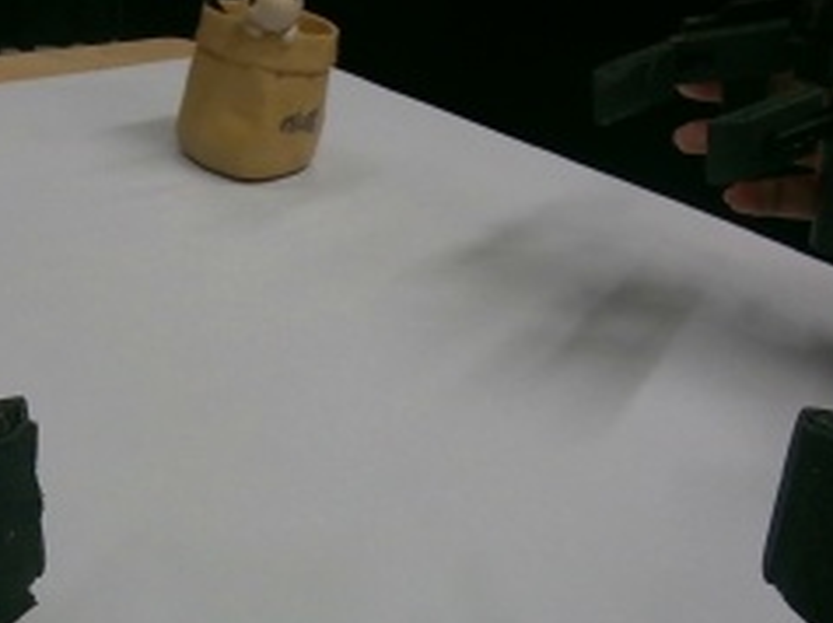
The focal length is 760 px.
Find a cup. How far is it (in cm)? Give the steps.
Pixel: (260, 96)
Edge pixels: (186, 81), (324, 104)
Size in pixels = √((324 - 186)² + (104 - 81)²) = 140 px
True size ≈ 7.5 cm
Distance from the camera = focal length × true size / size in pixels = 760 × 7.5 / 140 = 40.7 cm
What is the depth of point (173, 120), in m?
0.469
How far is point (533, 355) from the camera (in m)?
0.336
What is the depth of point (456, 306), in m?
0.356
